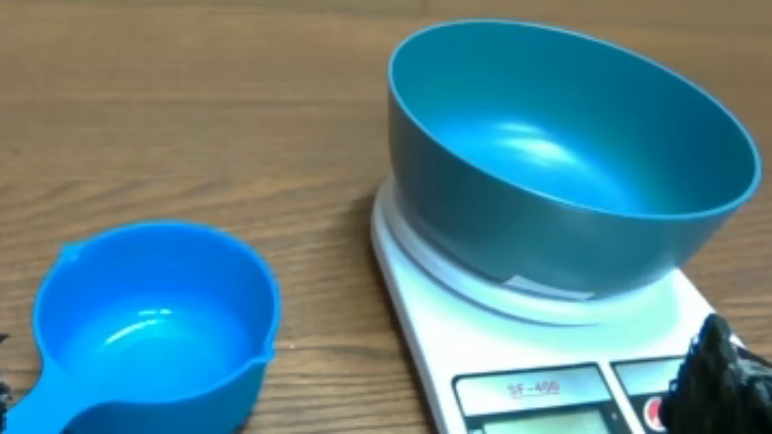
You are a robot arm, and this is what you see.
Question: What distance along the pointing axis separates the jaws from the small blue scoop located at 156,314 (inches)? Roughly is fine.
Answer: It's 6 inches.

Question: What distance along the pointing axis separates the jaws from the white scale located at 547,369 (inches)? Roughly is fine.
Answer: It's 6 inches.

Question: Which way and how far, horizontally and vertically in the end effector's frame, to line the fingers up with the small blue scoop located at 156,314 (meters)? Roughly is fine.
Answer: Shift 0.08 meters left and 0.14 meters down.

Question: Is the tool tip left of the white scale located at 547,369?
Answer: Yes

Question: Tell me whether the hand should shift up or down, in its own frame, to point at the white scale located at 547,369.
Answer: Go down.

